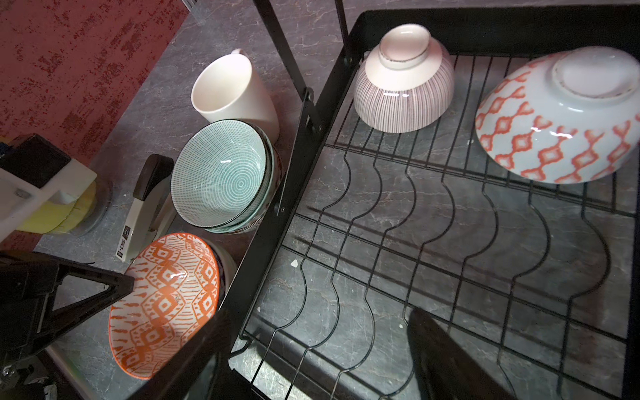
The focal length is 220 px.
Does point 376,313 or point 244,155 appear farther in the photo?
point 244,155

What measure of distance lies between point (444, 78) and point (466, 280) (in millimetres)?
187

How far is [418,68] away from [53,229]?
56.9 centimetres

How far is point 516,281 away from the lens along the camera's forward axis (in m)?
0.20

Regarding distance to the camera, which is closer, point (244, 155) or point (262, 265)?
point (262, 265)

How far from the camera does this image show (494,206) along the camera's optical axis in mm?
224

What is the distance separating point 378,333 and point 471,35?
32.9 centimetres

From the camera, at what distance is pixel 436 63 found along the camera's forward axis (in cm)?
22.4

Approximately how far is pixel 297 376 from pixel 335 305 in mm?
75

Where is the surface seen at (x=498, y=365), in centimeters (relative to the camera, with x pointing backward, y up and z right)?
(-18.6, -13.3, 15.1)

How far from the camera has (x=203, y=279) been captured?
9.78 inches

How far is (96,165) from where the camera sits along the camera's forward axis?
46.2 centimetres

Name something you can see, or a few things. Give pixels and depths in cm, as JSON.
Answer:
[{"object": "orange-diamond bowl", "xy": [561, 138], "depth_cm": 17.2}, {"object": "pink-striped bowl", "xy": [405, 90], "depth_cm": 22.8}]

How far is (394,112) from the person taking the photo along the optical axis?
239 mm

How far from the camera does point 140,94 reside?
507 millimetres

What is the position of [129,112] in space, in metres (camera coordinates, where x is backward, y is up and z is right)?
(-0.493, 0.169, -0.409)

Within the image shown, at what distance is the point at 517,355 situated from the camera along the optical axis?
18.3cm

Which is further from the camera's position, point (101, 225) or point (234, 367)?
point (101, 225)
